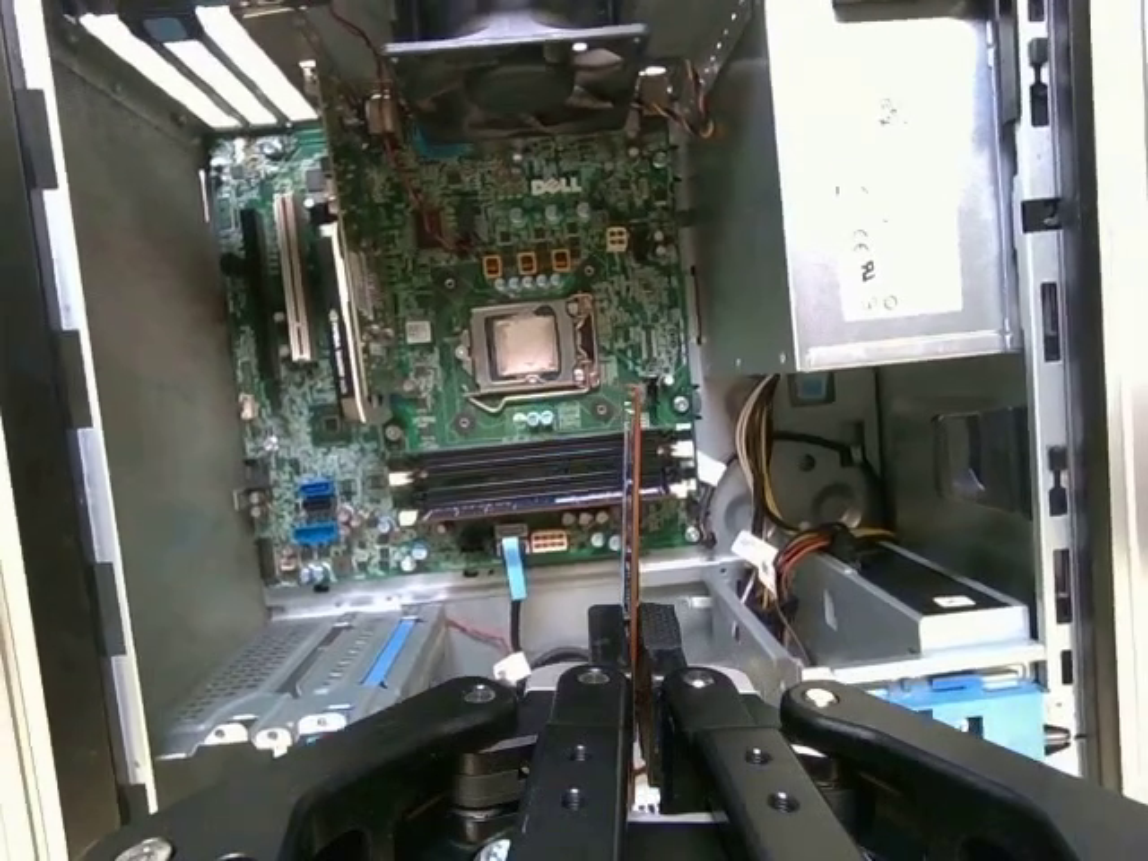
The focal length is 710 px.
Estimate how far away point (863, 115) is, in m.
0.24
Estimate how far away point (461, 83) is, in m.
0.27
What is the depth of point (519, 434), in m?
0.39
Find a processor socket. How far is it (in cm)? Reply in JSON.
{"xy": [528, 348], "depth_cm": 38.0}
